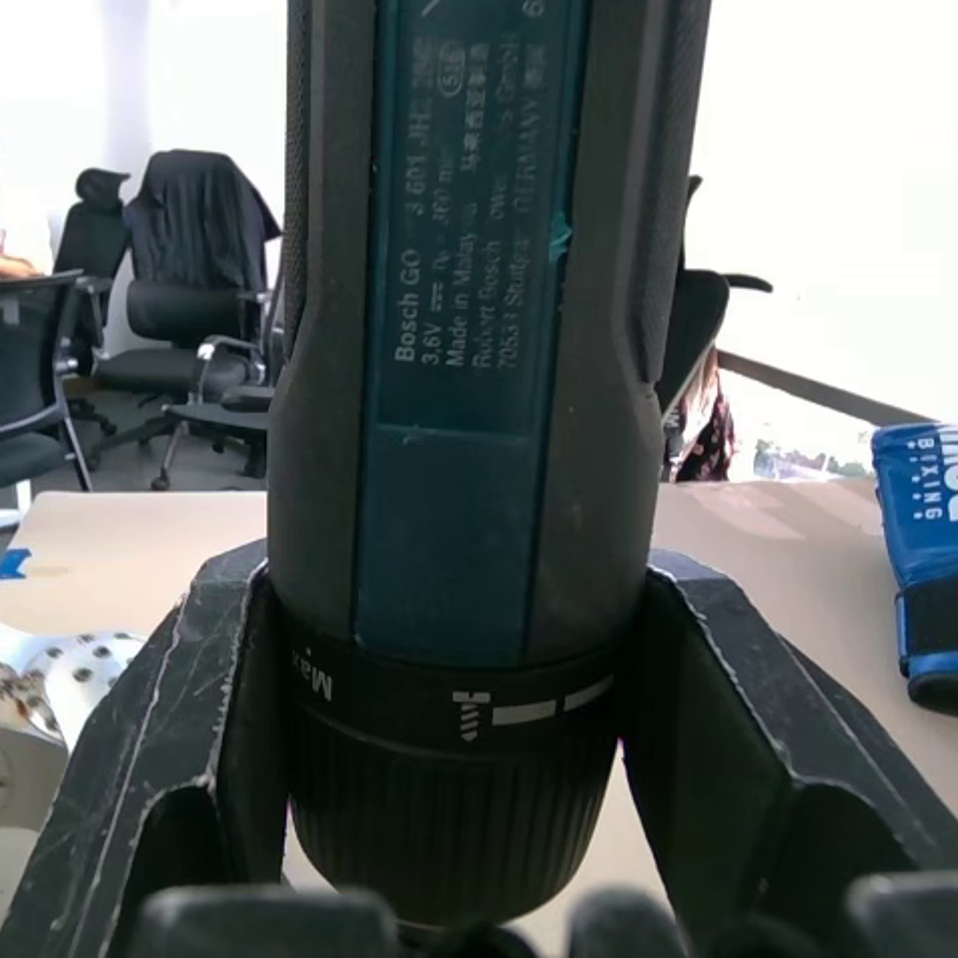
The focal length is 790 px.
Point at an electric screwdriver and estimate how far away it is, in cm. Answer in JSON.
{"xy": [490, 147], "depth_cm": 5.9}
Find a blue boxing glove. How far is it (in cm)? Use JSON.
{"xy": [952, 482], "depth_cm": 52.2}
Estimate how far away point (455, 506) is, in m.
0.065
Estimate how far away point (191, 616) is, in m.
0.072
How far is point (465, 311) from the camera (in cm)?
6.1
